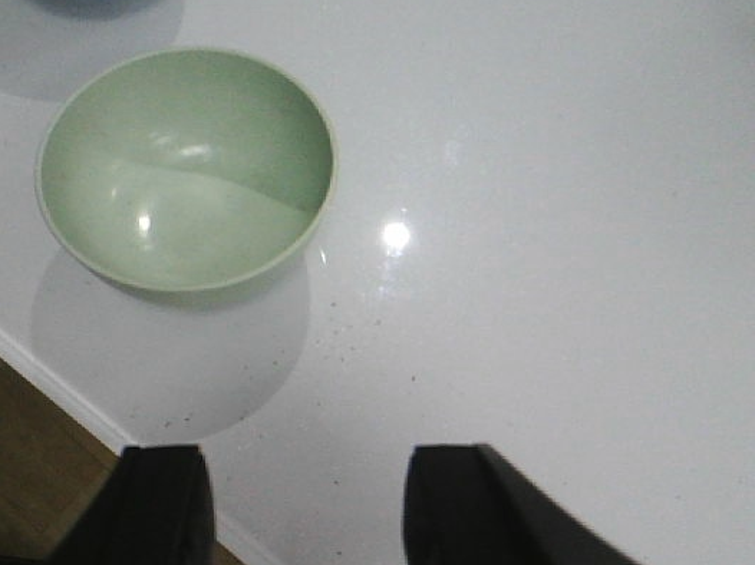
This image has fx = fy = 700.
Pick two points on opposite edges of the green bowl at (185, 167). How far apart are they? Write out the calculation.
True size ≈ 12.8 cm
Edges: (36, 169), (333, 169)
Size in the image = 333 − 36 = 297 px
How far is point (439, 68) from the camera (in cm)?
42.5
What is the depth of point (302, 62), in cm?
42.4
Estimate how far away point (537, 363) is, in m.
0.339
